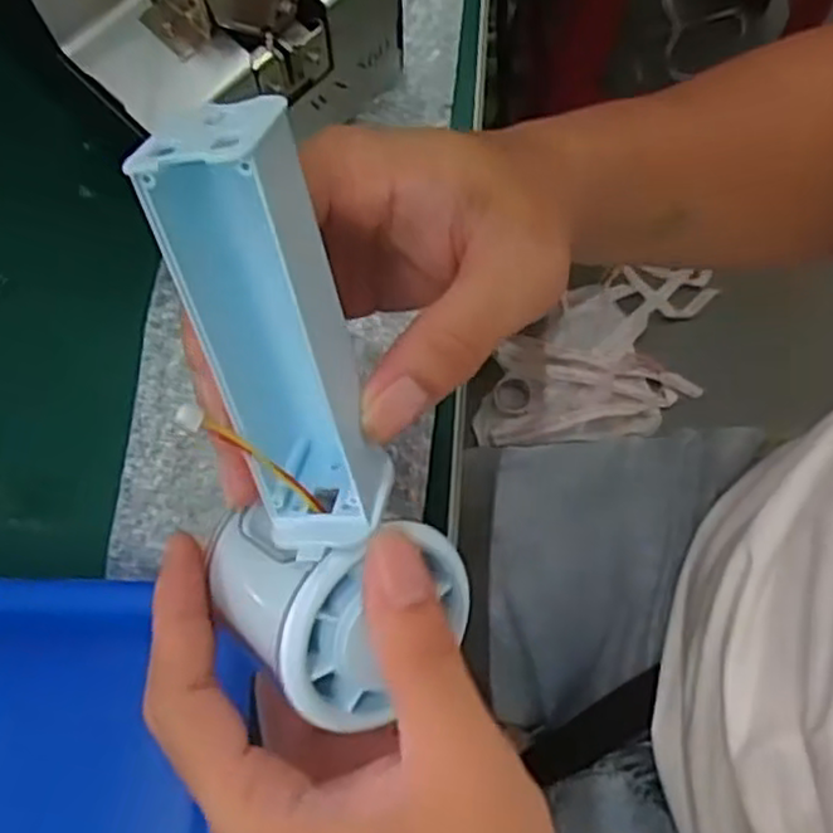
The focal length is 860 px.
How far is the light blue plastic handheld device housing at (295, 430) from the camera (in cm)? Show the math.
Endpoints: (215, 105), (344, 735)
Physical size ≈ 15.4 cm
Size in the image = √((344 - 215)² + (735 - 105)²) = 643 px
Distance = focal length × physical size / size in the image = 860 × 15.4 / 643 = 20.6 cm
